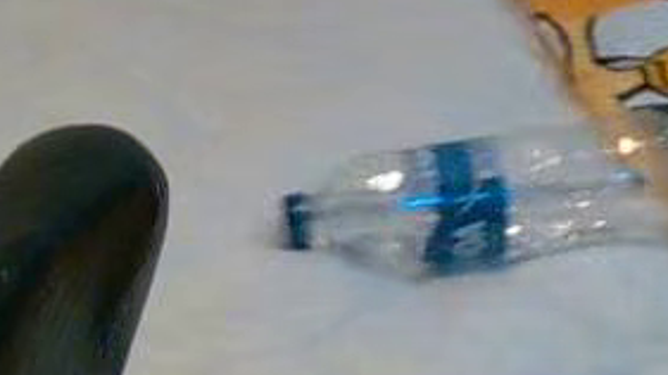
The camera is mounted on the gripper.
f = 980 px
Operator: Do you think the bottle is too wide for the gripper fingers if they open to 0.12 m?
Robot: no
Operator: Should the bottle be slid right or left to be centred horizontally, assuming the camera doesn't move?
Robot: left
